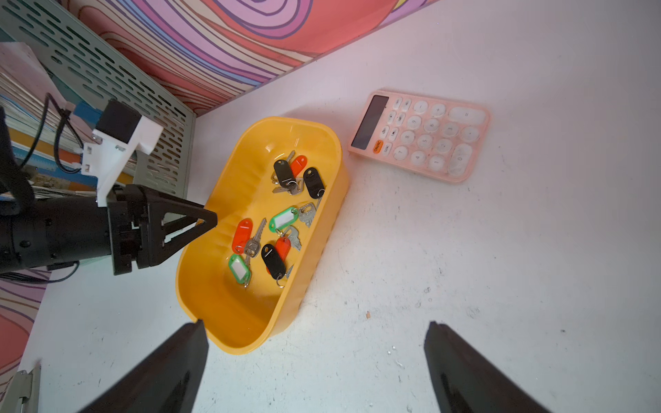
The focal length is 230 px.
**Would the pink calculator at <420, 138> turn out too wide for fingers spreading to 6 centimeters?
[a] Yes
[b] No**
[a]

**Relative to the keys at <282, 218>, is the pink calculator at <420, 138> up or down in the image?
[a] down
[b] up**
[b]

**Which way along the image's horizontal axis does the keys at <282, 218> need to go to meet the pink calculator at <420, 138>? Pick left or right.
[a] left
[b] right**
[b]

